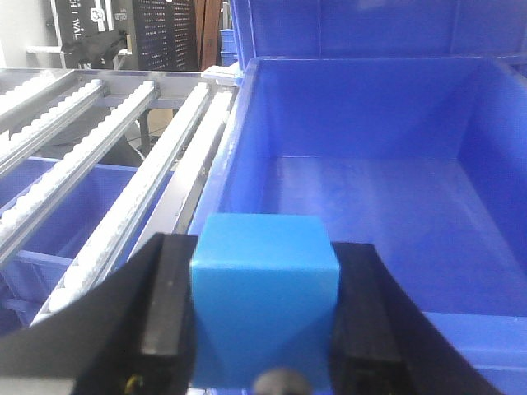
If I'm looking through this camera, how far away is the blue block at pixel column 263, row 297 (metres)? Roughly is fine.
Roughly 0.09 metres
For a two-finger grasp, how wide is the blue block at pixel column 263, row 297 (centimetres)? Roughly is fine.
Roughly 3 centimetres
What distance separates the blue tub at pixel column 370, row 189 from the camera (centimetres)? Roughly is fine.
Roughly 59 centimetres
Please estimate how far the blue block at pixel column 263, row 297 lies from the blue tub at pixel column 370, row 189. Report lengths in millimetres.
Roughly 534 millimetres
